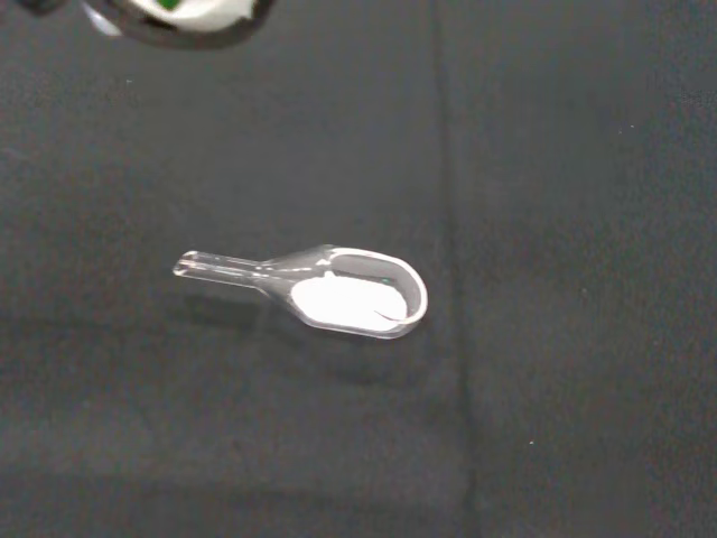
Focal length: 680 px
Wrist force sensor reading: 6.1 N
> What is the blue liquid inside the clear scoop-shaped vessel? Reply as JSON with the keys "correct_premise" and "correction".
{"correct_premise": false, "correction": "The vessel holds a white substance, not a blue liquid."}
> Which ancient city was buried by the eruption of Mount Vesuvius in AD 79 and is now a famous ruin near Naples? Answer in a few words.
Pompeii
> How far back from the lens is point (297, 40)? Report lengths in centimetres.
40.4 cm
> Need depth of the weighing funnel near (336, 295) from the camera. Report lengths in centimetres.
28.8 cm
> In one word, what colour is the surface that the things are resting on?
Black
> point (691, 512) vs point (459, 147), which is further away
Point (459, 147)
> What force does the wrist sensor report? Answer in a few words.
6.1 N
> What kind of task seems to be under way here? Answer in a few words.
handling labware, perhaps weighing or transferring
